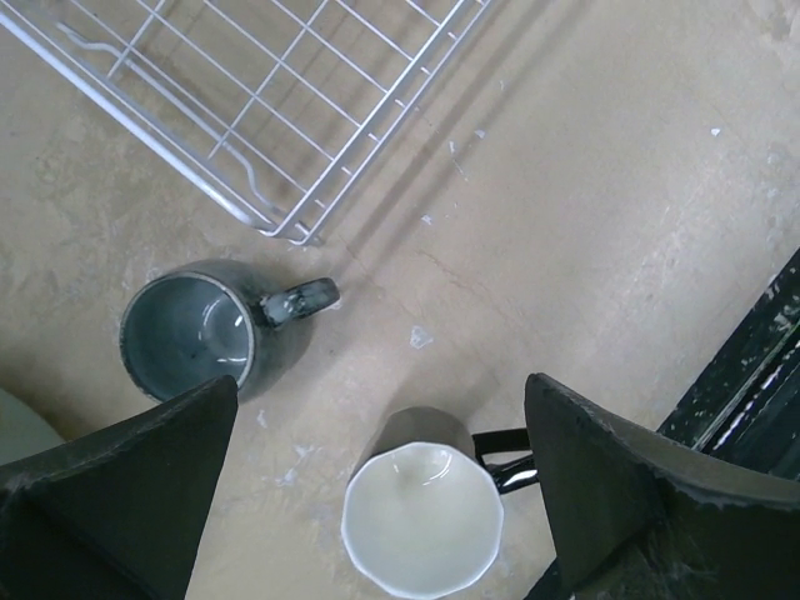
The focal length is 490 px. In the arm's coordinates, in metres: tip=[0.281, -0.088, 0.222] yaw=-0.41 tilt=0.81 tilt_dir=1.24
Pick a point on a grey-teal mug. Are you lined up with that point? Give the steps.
Grey-teal mug: pixel (188, 348)
Going straight down, the gripper lands at: (416, 331)
Offset right in the picture ≈ -0.155 m
Offset up in the picture ≈ -0.010 m
Picture right, in the arm's axes = (cos(yaw), sin(yaw)) = (cos(-0.41), sin(-0.41)) = (0.917, -0.399)
Picture up, in the arm's axes = (-sin(yaw), cos(yaw)) = (0.399, 0.917)
Move = offset right × picture right + offset up × picture up = -0.155 × (0.917, -0.399) + (-0.010) × (0.399, 0.917) = (-0.146, 0.053) m
Target = tip + move = (0.281, -0.088) + (-0.146, 0.053) = (0.135, -0.035) m
Distance to move = √((-0.146)² + 0.053²) = 0.155 m
Lined up (within 0.02 m)? 0.155 ≥ 0.02, so no
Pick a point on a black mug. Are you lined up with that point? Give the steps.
Black mug: pixel (423, 520)
Going straight down, the gripper lands at: (416, 331)
Offset right in the picture ≈ 0.009 m
Offset up in the picture ≈ -0.098 m
Picture right, in the arm's axes = (cos(yaw), sin(yaw)) = (cos(-0.41), sin(-0.41)) = (0.917, -0.399)
Picture up, in the arm's axes = (-sin(yaw), cos(yaw)) = (0.399, 0.917)
Move = offset right × picture right + offset up × picture up = 0.009 × (0.917, -0.399) + (-0.098) × (0.399, 0.917) = (-0.031, -0.093) m
Target = tip + move = (0.281, -0.088) + (-0.031, -0.093) = (0.250, -0.181) m
Distance to move = √((-0.031)² + (-0.093)²) = 0.098 m
Lined up (within 0.02 m)? 0.098 ≥ 0.02, so no
